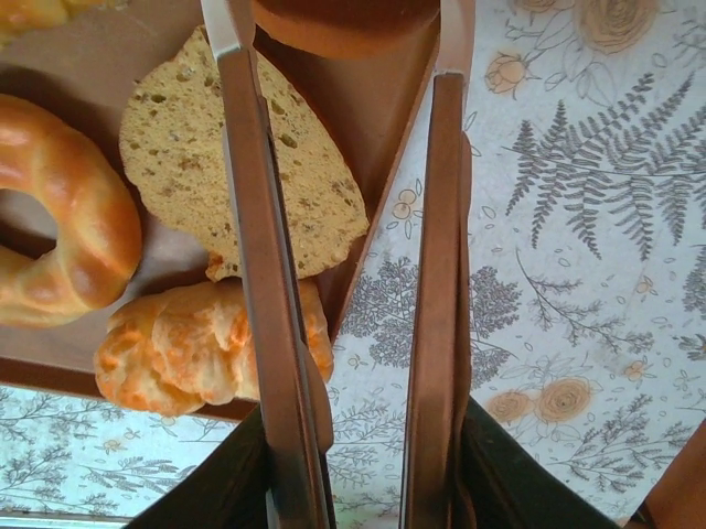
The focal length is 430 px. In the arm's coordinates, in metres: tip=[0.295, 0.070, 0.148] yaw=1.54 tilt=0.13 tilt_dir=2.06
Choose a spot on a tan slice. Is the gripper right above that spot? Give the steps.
Tan slice: pixel (172, 118)
Where the gripper would land: (333, 242)
Offset right in the image ≈ -0.063 m
Offset up in the image ≈ 0.056 m
Image right, in the arm's axes = (cos(yaw), sin(yaw)) = (cos(1.54), sin(1.54)) = (0.031, 1.000)
Image up, in the arm's axes = (-sin(yaw), cos(yaw)) = (-1.000, 0.031)
Move = offset right × image right + offset up × image up = -0.063 × (0.031, 1.000) + 0.056 × (-1.000, 0.031) = (-0.058, -0.061) m
Target = tip + move = (0.295, 0.070) + (-0.058, -0.061) = (0.237, 0.009) m
Distance to move = √((-0.058)² + (-0.061)²) = 0.084 m
Lined up (within 0.02 m)? 0.084 ≥ 0.02, so no
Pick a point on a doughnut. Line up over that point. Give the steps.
Doughnut: pixel (50, 162)
Where the gripper would land: (333, 242)
Offset right in the image ≈ -0.113 m
Offset up in the image ≈ 0.041 m
Image right, in the arm's axes = (cos(yaw), sin(yaw)) = (cos(1.54), sin(1.54)) = (0.031, 1.000)
Image up, in the arm's axes = (-sin(yaw), cos(yaw)) = (-1.000, 0.031)
Move = offset right × image right + offset up × image up = -0.113 × (0.031, 1.000) + 0.041 × (-1.000, 0.031) = (-0.045, -0.112) m
Target = tip + move = (0.295, 0.070) + (-0.045, -0.112) = (0.250, -0.042) m
Distance to move = √((-0.045)² + (-0.112)²) = 0.121 m
Lined up already (within 0.02 m)? 0.121 ≥ 0.02, so no
